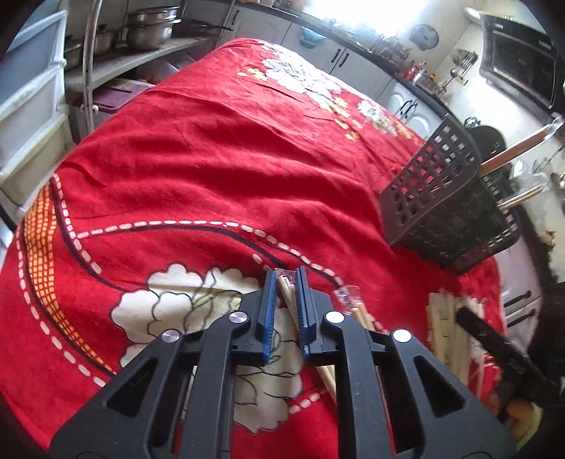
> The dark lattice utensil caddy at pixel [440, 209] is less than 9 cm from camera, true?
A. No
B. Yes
A. No
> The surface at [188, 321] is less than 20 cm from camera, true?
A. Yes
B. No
A. Yes
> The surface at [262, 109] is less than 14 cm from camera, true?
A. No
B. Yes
A. No
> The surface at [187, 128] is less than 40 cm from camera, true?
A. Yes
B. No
A. Yes
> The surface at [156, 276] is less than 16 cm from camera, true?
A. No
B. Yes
B. Yes
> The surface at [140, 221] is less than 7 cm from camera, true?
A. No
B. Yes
A. No
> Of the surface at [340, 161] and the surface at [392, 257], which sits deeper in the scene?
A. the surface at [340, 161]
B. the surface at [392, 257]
A. the surface at [340, 161]
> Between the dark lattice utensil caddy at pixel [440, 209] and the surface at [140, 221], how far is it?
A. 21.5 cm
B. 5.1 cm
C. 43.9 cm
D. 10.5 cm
A. 21.5 cm
